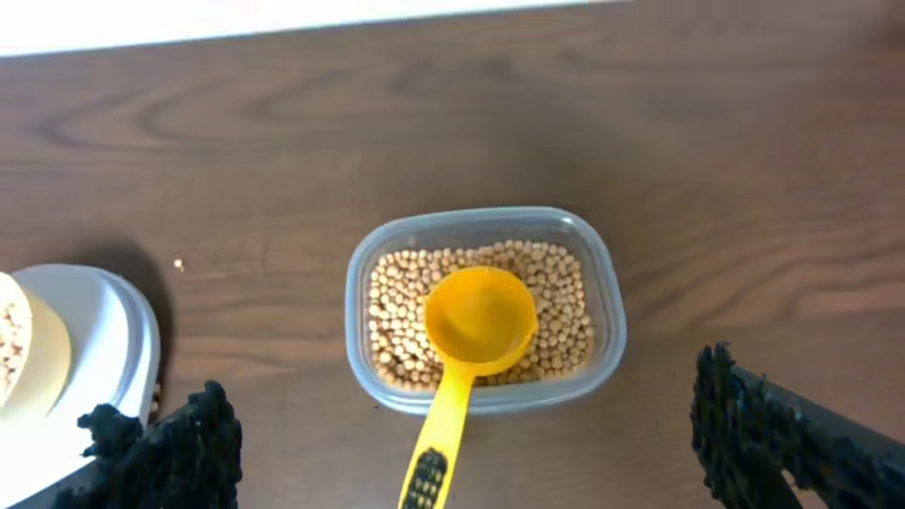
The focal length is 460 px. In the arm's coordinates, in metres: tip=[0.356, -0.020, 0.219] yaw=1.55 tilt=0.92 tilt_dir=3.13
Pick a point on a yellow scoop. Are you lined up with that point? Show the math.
Yellow scoop: pixel (478, 324)
Going straight down, the gripper lands at: (450, 464)
Error right in the picture ≈ 0.015 m
Error up in the picture ≈ 0.077 m
Picture right, in the arm's axes = (cos(yaw), sin(yaw)) = (cos(1.55), sin(1.55)) = (0.021, 1.000)
Picture up, in the arm's axes = (-sin(yaw), cos(yaw)) = (-1.000, 0.021)
Move = error right × picture right + error up × picture up = 0.015 × (0.021, 1.000) + 0.077 × (-1.000, 0.021) = (-0.077, 0.017) m
Goal = tip + move = (0.356, -0.020) + (-0.077, 0.017) = (0.279, -0.003) m
Length of the move = √((-0.077)² + 0.017²) = 0.079 m
Lined up (within 0.02 m)? 0.079 ≥ 0.02, so no
